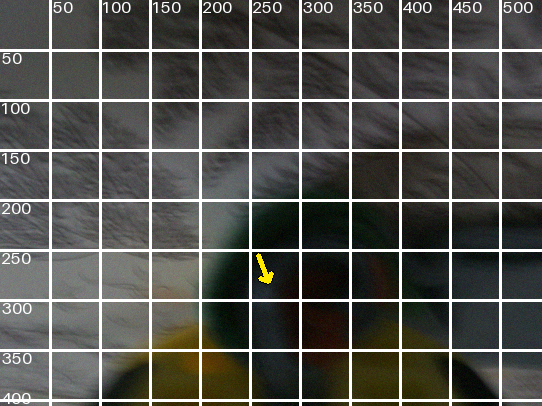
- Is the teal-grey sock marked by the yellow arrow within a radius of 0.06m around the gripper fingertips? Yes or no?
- yes
